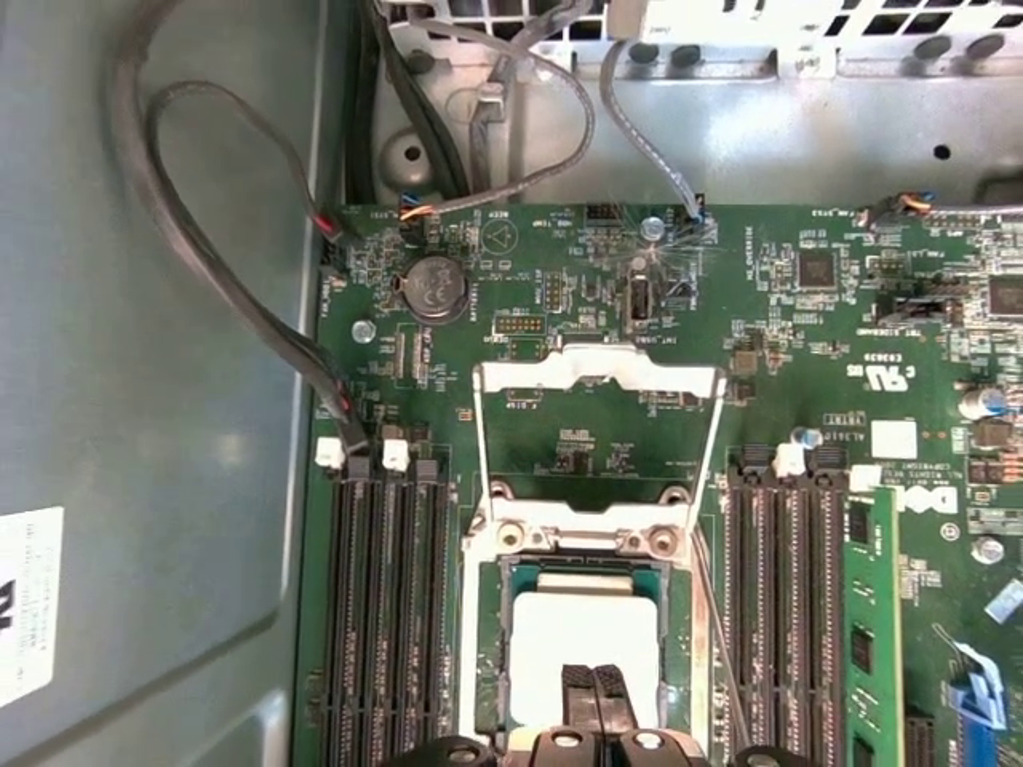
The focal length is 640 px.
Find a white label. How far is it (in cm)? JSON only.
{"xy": [27, 604], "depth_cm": 10.2}
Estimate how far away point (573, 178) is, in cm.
22.6
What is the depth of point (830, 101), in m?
0.22
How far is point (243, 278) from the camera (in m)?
0.17
